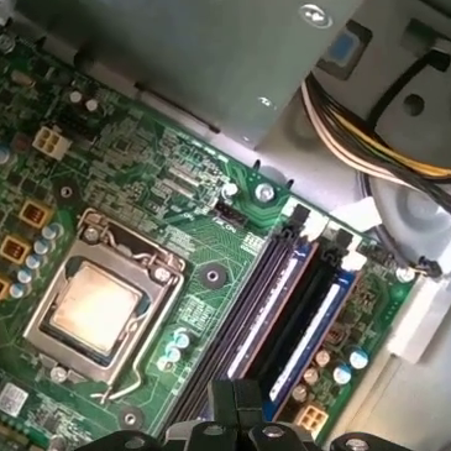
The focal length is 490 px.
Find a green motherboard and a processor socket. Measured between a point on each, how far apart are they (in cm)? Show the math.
Green motherboard: at (46, 293), depth ≈ 21.5 cm
Processor socket: at (116, 283), depth ≈ 21.4 cm
Offset across the image ≈ 3.2 cm
Depth offset = 21.5 − 21.4 = 0.1 cm
Total distance = √(offset across the image² + depth offset²) = √(3.2² + 0.1²) = 3.2 cm
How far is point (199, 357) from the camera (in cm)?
21.5
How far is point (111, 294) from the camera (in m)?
0.214
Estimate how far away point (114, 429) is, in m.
0.221
